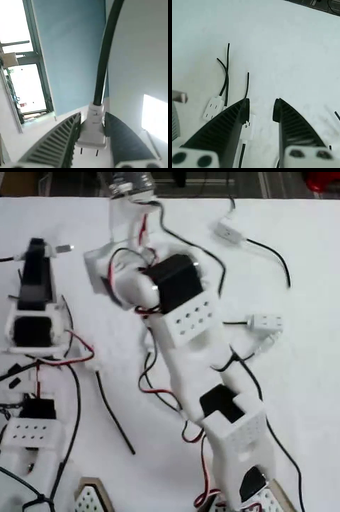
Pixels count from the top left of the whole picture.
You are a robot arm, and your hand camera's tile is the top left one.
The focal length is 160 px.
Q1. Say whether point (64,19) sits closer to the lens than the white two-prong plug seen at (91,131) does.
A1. No.

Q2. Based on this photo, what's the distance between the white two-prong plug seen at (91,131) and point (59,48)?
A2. 124.7 centimeters.

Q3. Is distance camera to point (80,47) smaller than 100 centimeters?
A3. No.

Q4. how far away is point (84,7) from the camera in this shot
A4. 130.3 centimeters.

